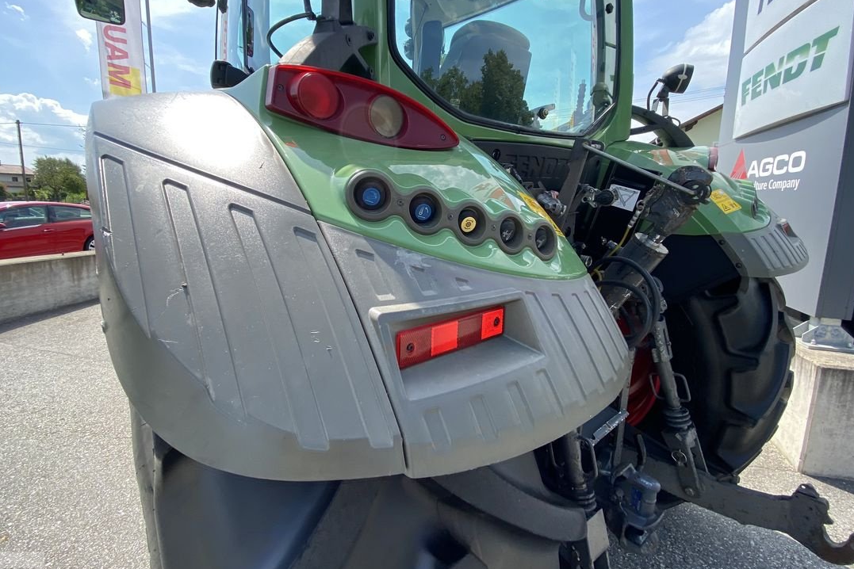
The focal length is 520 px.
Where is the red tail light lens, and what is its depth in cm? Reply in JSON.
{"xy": [354, 107], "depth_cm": 94.0}
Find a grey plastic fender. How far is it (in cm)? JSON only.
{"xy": [312, 316], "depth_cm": 76.8}
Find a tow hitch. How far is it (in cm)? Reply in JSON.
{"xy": [766, 510], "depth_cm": 145.9}
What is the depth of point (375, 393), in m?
0.751
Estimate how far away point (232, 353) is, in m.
0.738
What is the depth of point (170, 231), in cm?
80.3
